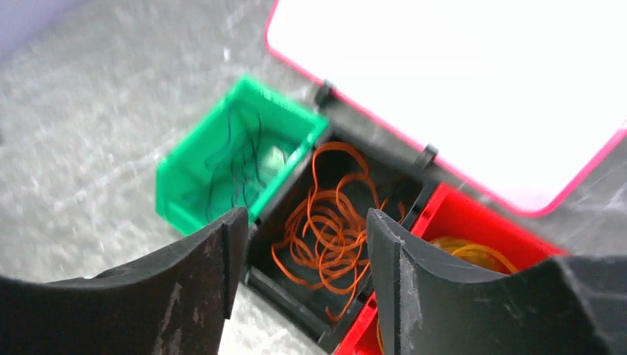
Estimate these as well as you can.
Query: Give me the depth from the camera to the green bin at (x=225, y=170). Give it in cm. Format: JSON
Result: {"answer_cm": 39.9}
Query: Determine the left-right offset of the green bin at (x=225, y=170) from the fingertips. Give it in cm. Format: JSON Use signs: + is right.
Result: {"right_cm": -11.2}
